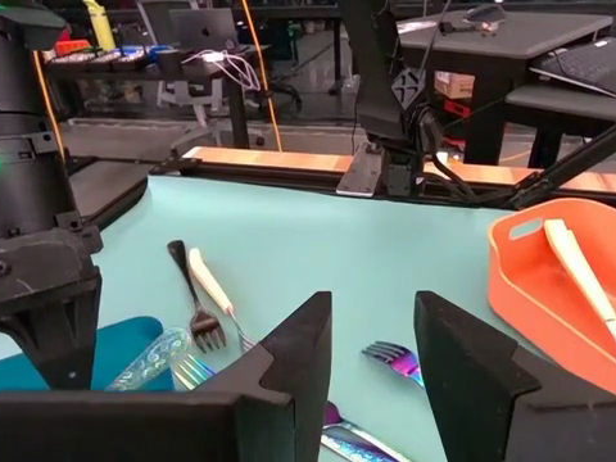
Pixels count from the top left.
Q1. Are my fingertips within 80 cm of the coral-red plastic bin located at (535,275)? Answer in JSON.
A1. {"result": true}

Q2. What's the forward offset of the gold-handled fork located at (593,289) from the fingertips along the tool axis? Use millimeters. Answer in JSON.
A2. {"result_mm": 217}

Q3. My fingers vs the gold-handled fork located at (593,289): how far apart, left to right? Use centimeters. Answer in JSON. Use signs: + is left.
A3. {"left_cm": -21.0}

